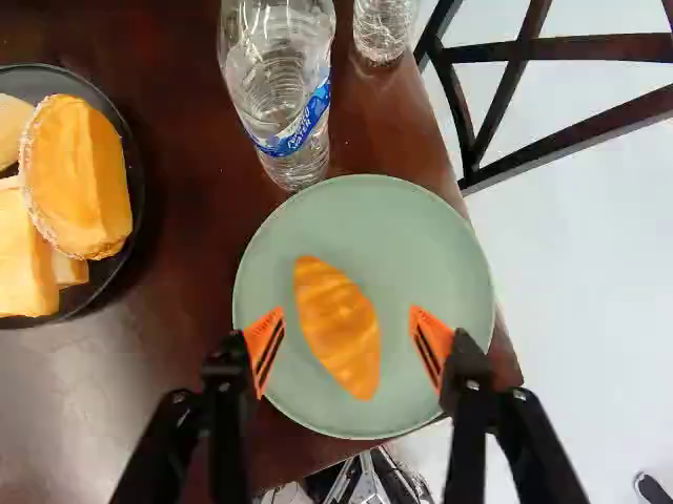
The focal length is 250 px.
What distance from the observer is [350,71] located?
10.23 inches

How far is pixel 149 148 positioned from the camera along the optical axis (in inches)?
9.68

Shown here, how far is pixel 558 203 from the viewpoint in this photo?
104.6cm

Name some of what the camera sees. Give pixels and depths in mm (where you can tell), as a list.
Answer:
- water bottle (282, 105)
- black plate (61, 77)
- croissant (337, 326): 215 mm
- green plate (430, 247): 256 mm

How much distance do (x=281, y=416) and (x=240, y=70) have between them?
282 millimetres

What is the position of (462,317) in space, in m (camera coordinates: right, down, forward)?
(0.120, 0.057, 0.256)

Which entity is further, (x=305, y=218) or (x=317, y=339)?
(x=305, y=218)

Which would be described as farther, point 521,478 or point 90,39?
point 90,39

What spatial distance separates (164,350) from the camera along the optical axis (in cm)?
24.5

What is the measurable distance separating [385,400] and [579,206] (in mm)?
1313

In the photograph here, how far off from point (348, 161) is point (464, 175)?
1.207 feet

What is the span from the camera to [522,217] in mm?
1032

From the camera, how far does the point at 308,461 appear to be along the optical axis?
0.26m

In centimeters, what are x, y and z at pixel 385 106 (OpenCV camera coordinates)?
(4.3, -16.3, 26.3)

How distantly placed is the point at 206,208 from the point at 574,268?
137.5 cm

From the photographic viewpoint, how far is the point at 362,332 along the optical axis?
8.57 inches

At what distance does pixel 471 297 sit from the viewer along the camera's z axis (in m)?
0.25

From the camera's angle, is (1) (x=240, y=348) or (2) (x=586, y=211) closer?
(1) (x=240, y=348)
